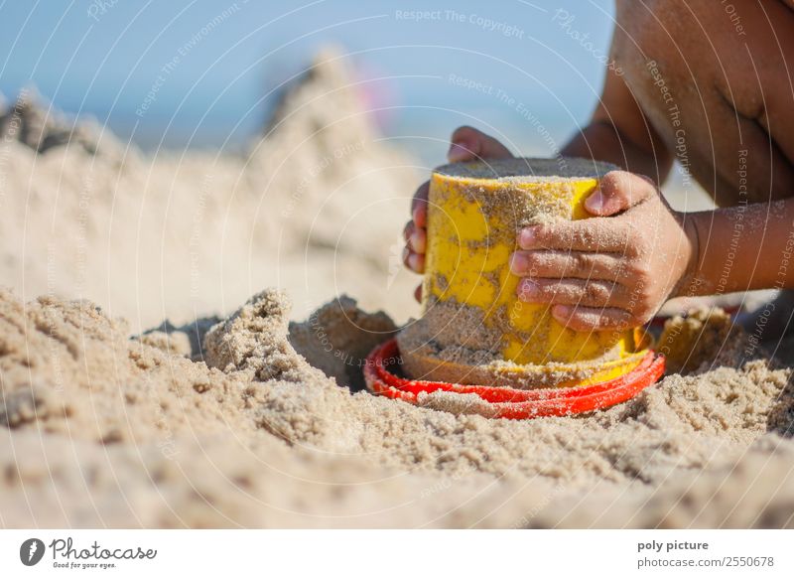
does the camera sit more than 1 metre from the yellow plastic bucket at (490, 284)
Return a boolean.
false

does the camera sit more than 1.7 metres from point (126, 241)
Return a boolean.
false

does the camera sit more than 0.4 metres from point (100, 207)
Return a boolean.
true

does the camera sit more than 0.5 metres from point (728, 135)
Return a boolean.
true

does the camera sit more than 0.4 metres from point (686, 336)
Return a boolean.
true

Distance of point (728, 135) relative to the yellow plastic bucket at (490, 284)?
I'd say 20.6 centimetres.

